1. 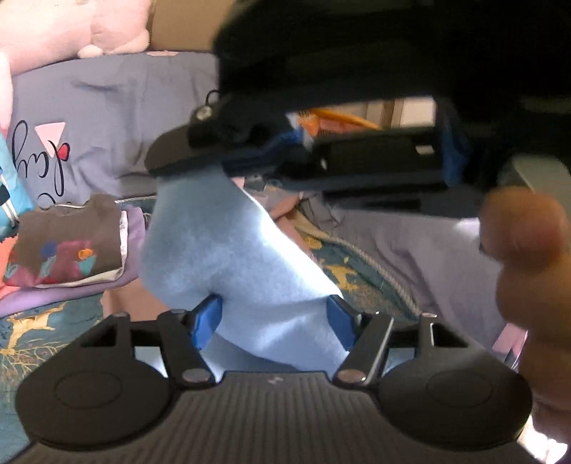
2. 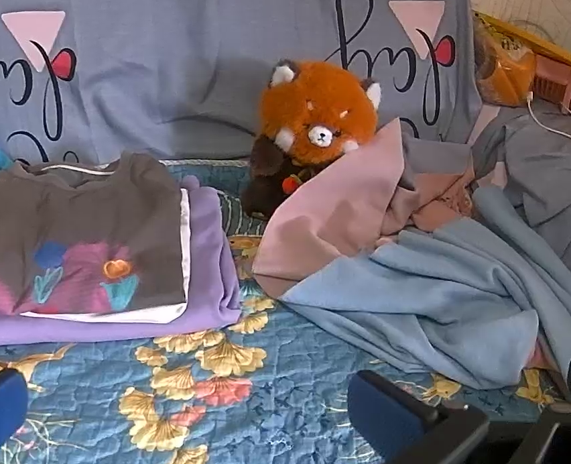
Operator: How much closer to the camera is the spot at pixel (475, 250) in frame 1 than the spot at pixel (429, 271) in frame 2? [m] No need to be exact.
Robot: 0.20 m
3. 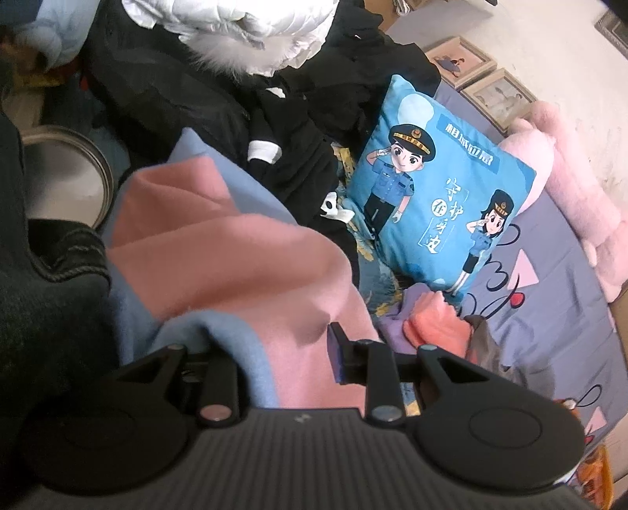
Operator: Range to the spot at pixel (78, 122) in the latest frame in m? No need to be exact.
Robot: ~0.24 m
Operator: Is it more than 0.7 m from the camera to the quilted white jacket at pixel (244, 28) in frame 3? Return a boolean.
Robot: false
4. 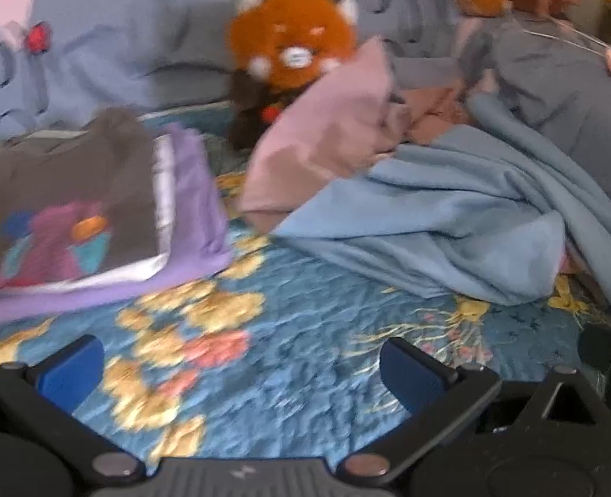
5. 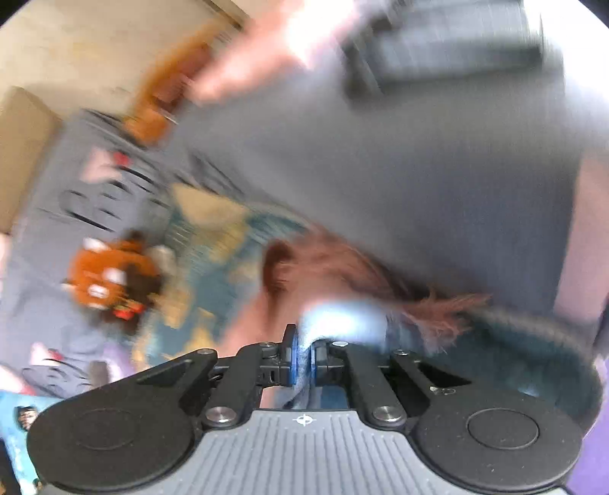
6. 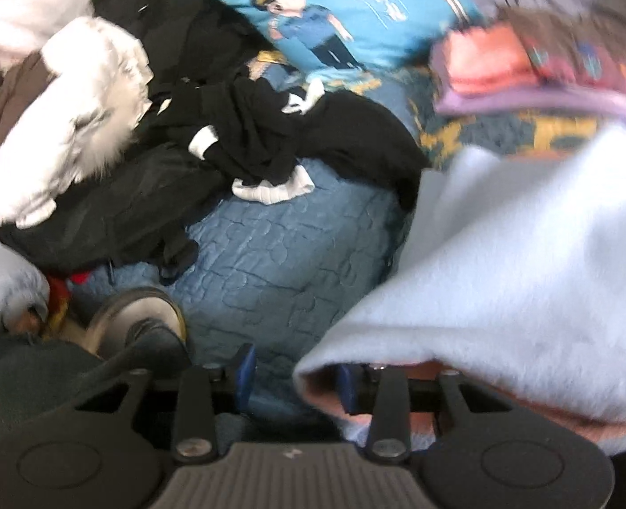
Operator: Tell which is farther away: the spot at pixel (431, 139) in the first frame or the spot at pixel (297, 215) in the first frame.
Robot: the spot at pixel (297, 215) in the first frame
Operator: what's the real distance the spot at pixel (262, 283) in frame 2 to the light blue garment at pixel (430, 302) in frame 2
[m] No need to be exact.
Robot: ~0.19 m
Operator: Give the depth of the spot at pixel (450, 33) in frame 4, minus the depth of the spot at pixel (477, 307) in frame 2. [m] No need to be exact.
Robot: 0.09 m
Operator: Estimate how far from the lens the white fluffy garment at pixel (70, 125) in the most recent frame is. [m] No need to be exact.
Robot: ~0.34 m
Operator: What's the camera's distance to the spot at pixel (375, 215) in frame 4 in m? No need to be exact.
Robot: ~0.40 m
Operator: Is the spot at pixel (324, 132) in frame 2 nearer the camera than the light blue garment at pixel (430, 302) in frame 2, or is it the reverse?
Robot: the light blue garment at pixel (430, 302) in frame 2
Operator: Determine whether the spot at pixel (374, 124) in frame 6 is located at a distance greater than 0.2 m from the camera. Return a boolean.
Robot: true
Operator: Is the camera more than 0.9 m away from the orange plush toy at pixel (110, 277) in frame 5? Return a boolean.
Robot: false
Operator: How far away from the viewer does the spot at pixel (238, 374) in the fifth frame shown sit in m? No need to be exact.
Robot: ~0.07 m
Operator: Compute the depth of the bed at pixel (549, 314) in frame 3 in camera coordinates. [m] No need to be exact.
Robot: ~0.56 m
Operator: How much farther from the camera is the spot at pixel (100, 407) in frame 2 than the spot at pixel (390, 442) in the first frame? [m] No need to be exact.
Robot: 0.36 m
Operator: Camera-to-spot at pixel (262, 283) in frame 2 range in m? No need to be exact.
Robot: ~0.55 m
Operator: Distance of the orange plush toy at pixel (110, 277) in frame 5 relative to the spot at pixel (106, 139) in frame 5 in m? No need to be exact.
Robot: ~0.37 m
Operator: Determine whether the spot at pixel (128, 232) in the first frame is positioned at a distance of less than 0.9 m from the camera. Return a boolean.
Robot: true
